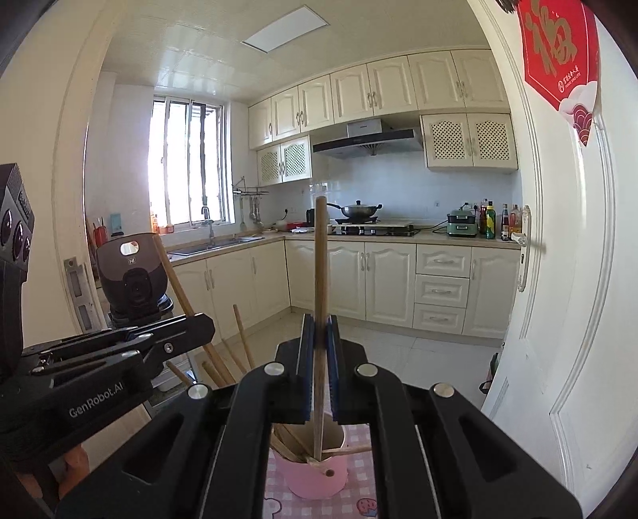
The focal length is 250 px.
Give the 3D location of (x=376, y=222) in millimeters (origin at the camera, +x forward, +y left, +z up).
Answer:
(2137, -507, 329)

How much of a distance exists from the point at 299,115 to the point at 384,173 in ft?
3.175

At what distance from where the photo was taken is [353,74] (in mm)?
1650

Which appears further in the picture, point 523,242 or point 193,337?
point 523,242

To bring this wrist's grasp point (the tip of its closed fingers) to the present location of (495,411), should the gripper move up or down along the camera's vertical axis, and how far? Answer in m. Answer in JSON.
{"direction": "down", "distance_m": 0.469}

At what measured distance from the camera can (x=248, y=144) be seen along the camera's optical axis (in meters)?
2.446

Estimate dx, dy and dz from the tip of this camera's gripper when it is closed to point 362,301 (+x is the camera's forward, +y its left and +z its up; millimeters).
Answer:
(1826, -347, -299)

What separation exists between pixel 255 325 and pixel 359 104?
2056 mm

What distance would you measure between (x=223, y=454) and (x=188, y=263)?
1.635 metres

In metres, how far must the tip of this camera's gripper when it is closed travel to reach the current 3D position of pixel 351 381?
0.054

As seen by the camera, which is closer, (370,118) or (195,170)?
(370,118)

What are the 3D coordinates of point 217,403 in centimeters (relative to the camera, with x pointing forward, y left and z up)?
(6.5, 3.3, -4.7)

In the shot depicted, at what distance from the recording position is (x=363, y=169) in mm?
2229

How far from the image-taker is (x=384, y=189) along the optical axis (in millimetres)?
2158

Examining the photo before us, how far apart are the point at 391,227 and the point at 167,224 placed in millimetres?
1899

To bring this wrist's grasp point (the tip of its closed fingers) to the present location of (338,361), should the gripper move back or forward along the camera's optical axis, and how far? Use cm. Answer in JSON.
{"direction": "back", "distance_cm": 4.4}

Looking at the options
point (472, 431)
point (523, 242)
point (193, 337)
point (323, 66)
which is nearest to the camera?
point (472, 431)

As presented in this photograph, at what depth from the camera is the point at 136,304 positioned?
26.43 inches

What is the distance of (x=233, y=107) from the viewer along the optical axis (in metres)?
2.191

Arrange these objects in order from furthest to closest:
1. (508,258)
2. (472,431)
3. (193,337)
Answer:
(508,258) → (193,337) → (472,431)

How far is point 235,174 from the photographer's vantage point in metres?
2.361

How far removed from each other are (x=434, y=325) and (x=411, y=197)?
111.2cm

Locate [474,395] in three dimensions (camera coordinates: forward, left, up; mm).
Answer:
(1000, -857, -750)

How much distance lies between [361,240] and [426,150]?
878mm

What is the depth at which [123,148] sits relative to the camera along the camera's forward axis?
1329mm

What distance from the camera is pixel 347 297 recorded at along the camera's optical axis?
6.636 feet
